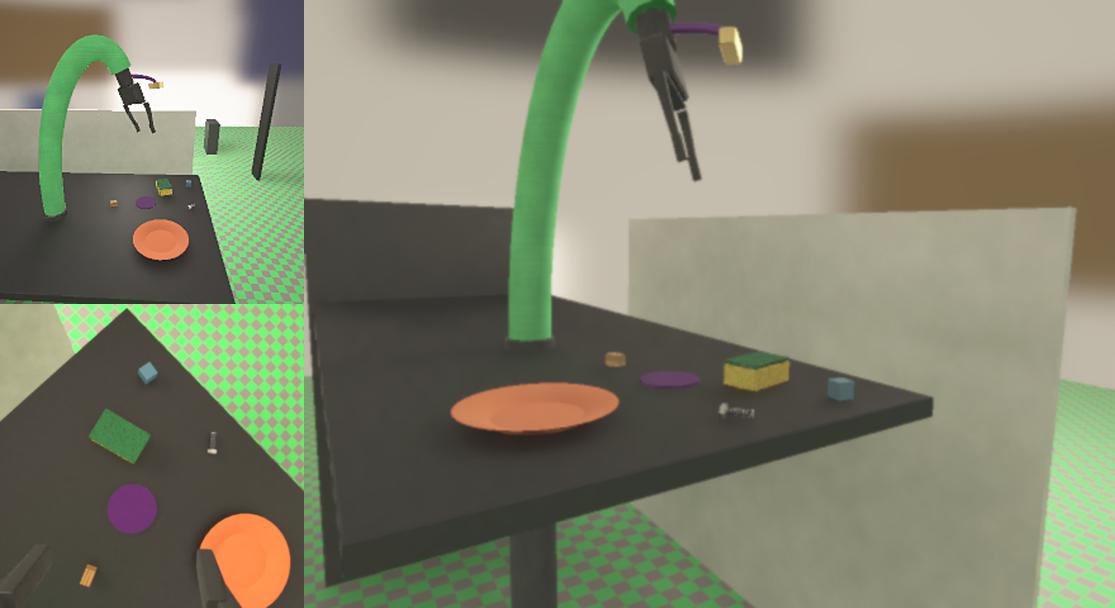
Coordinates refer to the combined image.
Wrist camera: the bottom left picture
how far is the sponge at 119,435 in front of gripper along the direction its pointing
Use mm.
285 millimeters
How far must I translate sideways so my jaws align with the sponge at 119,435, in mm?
left 56 millimeters
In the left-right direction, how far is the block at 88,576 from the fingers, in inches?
left 4.2 inches
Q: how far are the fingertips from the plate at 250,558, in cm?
40.9 centimeters
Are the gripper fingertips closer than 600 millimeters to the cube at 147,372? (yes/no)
yes
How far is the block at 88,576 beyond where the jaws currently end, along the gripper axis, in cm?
22.4 centimeters
